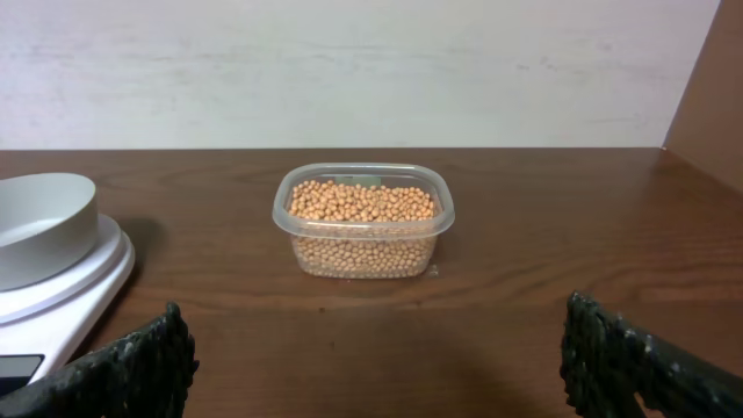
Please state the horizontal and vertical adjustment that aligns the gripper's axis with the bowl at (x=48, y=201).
Left: 0.280 metres, then down: 0.059 metres
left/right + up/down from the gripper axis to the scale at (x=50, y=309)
Left: 0.236 metres, then down: 0.112 metres
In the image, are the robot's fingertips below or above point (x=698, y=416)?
Above
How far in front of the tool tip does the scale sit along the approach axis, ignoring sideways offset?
0.146 metres
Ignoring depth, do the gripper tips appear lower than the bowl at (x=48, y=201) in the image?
Yes
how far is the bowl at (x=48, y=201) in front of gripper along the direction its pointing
0.223 metres
